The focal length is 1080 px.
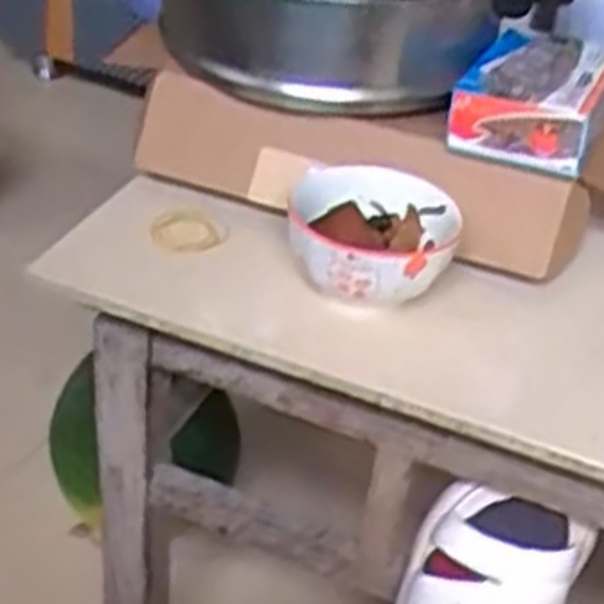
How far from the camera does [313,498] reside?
4.886ft

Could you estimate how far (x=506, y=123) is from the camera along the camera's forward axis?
33.66 inches

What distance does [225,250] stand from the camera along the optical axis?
2.970 feet

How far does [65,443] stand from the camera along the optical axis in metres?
1.302

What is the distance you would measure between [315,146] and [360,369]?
19.9 centimetres

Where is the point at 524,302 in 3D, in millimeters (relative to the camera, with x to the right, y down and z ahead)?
(173, 1, 841)

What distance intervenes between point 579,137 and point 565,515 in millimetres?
289

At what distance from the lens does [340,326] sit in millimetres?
849

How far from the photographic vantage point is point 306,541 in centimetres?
91.5

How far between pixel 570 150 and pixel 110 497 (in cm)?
50.0

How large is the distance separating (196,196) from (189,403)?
21.9cm

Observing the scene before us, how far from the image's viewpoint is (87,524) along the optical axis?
1.314 m

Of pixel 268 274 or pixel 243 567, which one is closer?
pixel 268 274

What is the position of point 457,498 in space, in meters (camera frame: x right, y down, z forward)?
(0.120, 0.152, 0.831)

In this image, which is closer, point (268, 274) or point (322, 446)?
point (268, 274)

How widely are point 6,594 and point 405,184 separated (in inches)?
31.20

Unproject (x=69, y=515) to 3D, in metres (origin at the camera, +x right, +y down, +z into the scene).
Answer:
(-0.285, 0.261, 1.320)

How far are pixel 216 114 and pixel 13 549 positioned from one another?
0.662 meters

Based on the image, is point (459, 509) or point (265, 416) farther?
point (265, 416)

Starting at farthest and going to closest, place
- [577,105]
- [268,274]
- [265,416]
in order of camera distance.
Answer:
[265,416] > [268,274] > [577,105]

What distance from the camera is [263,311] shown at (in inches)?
40.23

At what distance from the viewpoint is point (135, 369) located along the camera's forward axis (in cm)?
89.3

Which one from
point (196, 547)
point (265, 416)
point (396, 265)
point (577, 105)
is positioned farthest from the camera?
point (265, 416)
